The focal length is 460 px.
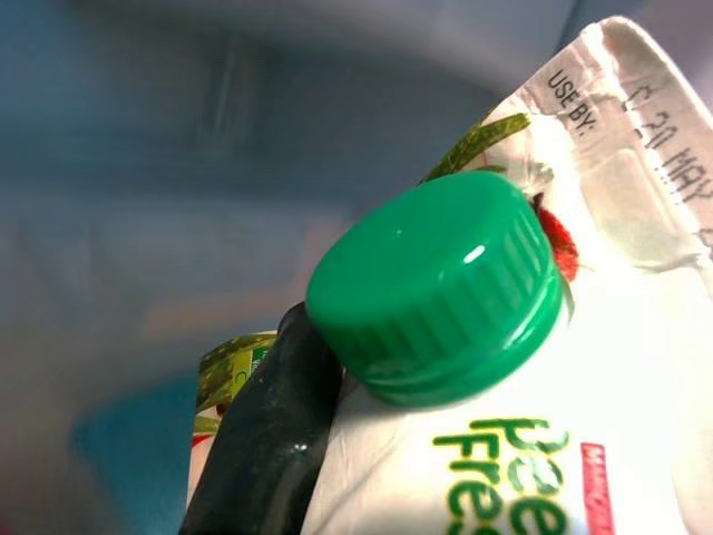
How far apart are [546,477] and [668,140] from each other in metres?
0.047

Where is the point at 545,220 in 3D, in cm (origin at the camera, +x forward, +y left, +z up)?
(6.2, -2.5, 0.6)

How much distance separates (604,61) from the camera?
0.066 meters

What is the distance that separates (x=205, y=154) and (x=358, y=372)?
34.4 cm

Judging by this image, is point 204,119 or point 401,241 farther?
point 204,119

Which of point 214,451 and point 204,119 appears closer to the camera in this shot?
point 214,451

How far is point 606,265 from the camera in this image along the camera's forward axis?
6.1cm

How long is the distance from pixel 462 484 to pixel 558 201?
3.9 cm

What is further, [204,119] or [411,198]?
[204,119]

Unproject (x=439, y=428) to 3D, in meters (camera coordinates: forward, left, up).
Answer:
(0.055, -0.010, -0.020)

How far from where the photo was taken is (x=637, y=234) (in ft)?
0.204

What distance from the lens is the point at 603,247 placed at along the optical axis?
0.204 feet

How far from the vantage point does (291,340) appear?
0.071 m

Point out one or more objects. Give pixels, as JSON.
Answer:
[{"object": "green screw cap", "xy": [437, 285]}]

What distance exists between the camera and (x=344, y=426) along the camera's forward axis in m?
0.062

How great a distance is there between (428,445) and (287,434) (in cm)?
1.8

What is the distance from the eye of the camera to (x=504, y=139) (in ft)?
0.223

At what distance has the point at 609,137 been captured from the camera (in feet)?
0.211
